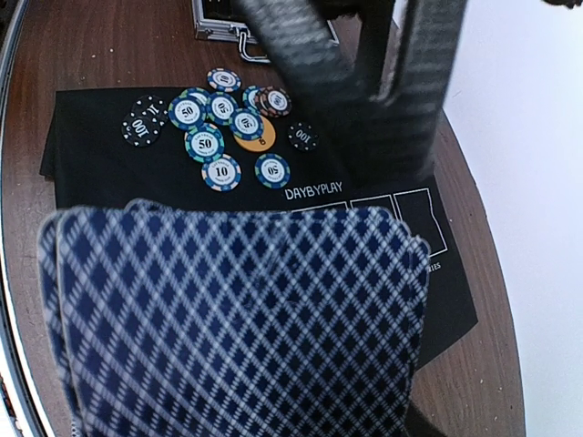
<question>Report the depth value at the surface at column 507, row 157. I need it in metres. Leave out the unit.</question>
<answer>0.473</answer>
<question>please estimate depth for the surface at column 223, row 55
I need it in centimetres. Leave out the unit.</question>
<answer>34.1</answer>
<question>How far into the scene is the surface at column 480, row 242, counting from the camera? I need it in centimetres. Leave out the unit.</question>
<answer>48.3</answer>
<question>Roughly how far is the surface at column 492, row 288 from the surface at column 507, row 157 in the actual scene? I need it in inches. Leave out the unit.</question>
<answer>9.5</answer>
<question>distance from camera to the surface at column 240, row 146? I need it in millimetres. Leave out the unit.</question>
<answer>314</answer>
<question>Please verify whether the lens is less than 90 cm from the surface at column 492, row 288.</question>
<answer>yes</answer>
